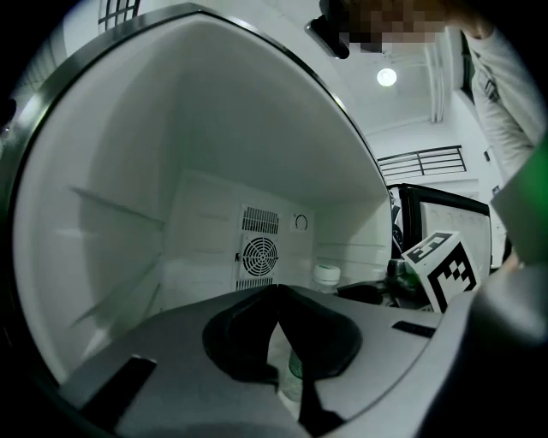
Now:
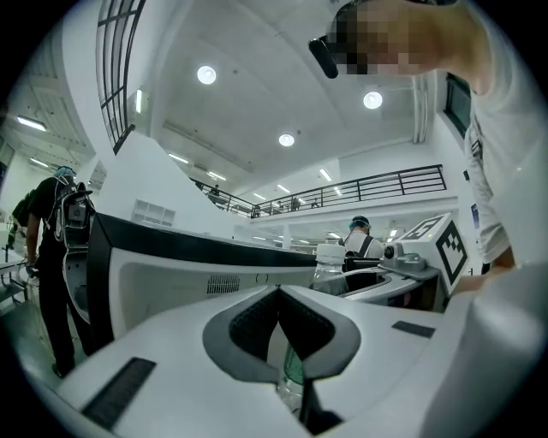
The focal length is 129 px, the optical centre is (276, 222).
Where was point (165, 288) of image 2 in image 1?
[193, 215]
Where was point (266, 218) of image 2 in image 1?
hidden
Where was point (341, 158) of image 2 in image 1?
hidden
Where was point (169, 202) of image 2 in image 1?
hidden
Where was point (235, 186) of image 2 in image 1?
hidden
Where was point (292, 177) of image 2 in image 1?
hidden
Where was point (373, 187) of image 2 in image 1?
[392, 168]
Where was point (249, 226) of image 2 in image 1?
hidden
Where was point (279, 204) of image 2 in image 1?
hidden
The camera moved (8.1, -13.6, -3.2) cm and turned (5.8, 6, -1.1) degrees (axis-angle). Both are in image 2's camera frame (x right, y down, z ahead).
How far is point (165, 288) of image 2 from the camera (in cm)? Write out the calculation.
Same point in image 1: (193, 215)
Lens distortion: too large to triangulate
Depth by eye ≈ 20.6 cm
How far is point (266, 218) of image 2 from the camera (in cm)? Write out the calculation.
Same point in image 1: hidden, so can't triangulate
Depth by eye ≈ 572.2 cm
